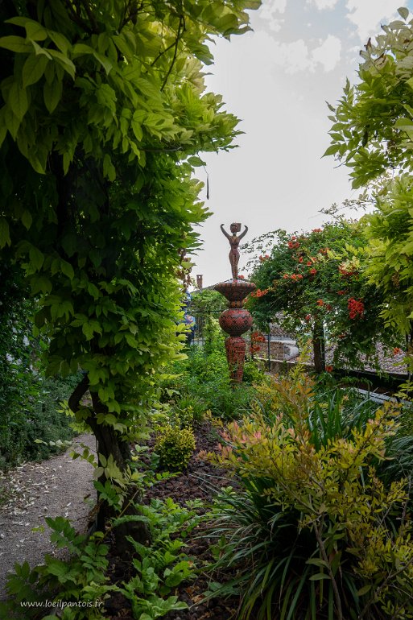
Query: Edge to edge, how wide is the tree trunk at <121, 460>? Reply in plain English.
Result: 0.23 m or so.
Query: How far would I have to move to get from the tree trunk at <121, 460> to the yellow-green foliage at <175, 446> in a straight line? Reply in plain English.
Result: That's roughly 1.24 m.
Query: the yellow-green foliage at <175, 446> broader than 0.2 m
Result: Yes
